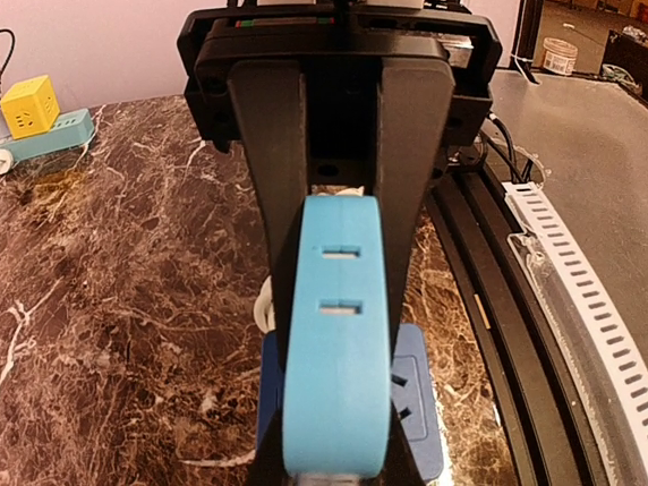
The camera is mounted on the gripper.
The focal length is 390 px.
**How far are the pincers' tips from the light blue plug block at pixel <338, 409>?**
0.05 meters.

